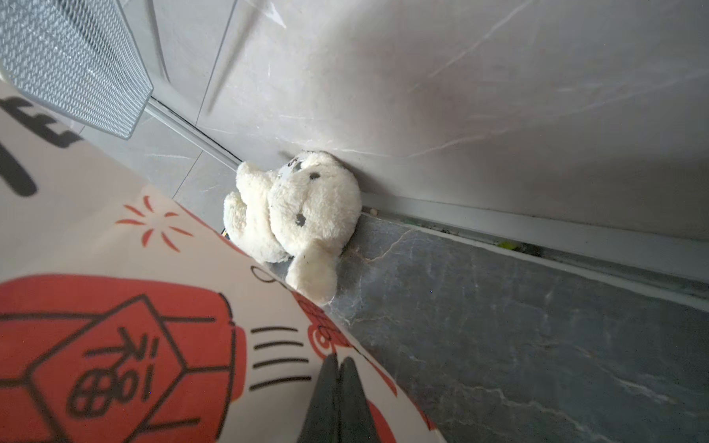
Which is nearer in depth, the spot at pixel (512, 364) or the spot at pixel (638, 70)? -> The spot at pixel (638, 70) is closest.
what is distance of the spot at pixel (504, 161) to the camera -> The depth is 173 millimetres.
Based on this photo, what's the distance between the spot at pixel (395, 326) and the spot at pixel (532, 363)? -> Roughly 101 millimetres.
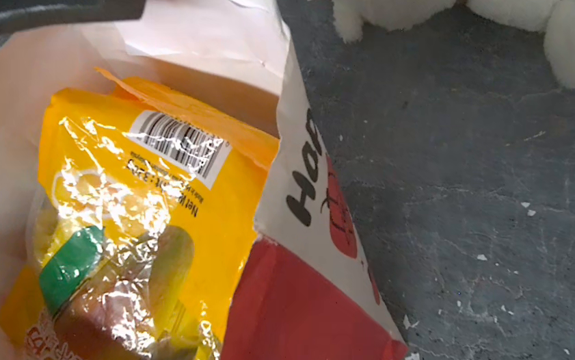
what is distance of the spot at pixel (98, 337) to the camera -> The depth is 215 millimetres.
Based on this photo, what's the distance between the spot at pixel (98, 337) and the spot at pixel (74, 178)? -> Roughly 69 millimetres.
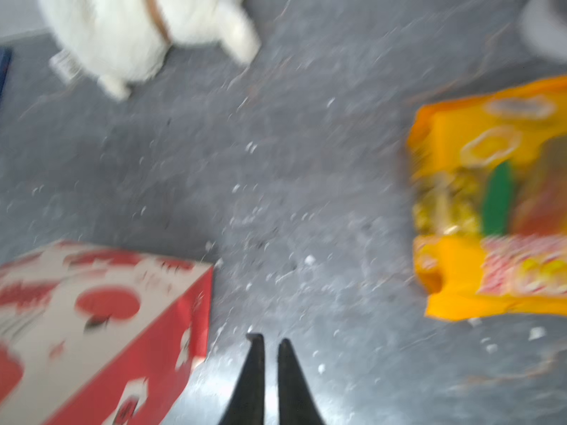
what is distance of the spot at pixel (248, 371) to the camera -> The depth is 72 millimetres.
Based on this photo, what's the distance between the spot at pixel (248, 371) and the spot at pixel (493, 404)? -> Roughly 273 millimetres.
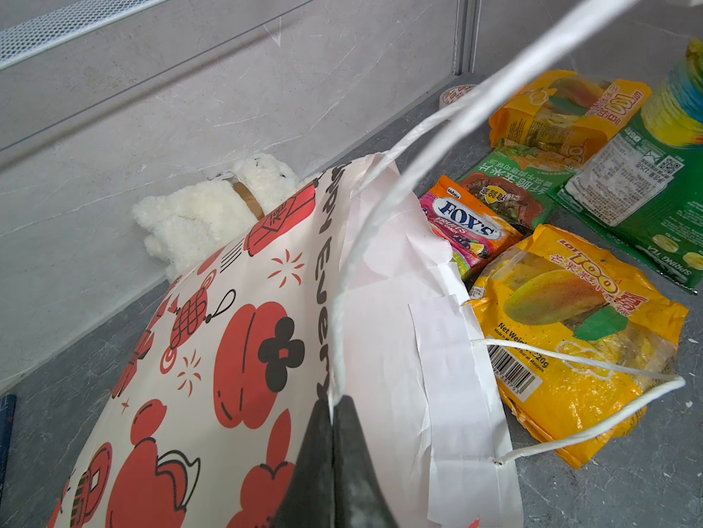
what is distance of the spot at pixel (626, 46) to the camera -> The depth is 513 millimetres.
Based on this photo, what's the distance between the spot at pixel (144, 266) and the spot at pixel (126, 121)? -> Roughly 201 millimetres.
